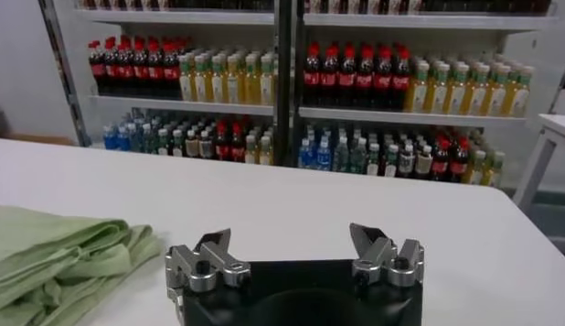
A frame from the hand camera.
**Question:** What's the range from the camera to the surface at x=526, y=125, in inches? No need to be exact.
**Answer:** About 45 in.

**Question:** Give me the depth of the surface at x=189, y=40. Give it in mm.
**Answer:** About 1481 mm.

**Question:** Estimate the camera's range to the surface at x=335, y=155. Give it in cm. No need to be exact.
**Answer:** About 133 cm.

